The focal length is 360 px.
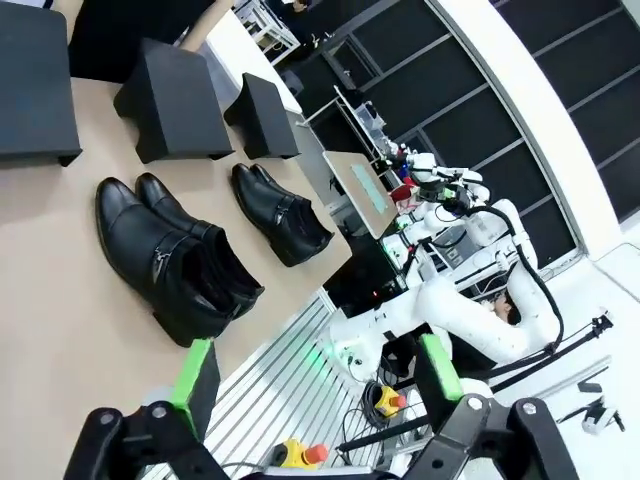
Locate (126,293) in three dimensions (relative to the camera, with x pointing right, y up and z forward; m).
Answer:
(-0.254, -0.063, 0.430)

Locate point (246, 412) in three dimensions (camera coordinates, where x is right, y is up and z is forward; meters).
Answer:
(-0.147, -0.337, 0.670)

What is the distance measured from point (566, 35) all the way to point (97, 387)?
14.839 ft

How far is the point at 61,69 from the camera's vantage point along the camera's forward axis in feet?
1.19

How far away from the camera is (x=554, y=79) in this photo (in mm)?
3012

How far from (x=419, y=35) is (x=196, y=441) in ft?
14.87

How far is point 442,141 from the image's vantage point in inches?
155.86

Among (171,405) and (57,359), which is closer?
(171,405)

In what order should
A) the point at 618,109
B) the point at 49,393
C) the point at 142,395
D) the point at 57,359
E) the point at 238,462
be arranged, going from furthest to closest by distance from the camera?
1. the point at 618,109
2. the point at 238,462
3. the point at 142,395
4. the point at 57,359
5. the point at 49,393

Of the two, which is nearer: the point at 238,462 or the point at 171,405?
the point at 171,405

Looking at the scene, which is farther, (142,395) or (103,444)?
(142,395)

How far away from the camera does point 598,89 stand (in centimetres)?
281.1

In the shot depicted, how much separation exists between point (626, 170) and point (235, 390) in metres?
4.37

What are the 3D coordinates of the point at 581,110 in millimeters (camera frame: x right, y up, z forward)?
(2819, 1451, 2981)

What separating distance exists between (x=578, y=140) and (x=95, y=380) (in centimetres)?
425.1

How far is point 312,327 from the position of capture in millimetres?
1036

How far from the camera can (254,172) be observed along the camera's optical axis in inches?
34.12

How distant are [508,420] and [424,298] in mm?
861

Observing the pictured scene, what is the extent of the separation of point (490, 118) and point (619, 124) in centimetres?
157.6

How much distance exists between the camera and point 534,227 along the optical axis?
3752 millimetres

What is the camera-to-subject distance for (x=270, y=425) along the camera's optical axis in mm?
703

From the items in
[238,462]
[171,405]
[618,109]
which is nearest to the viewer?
[171,405]

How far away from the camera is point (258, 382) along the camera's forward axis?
74.9 cm
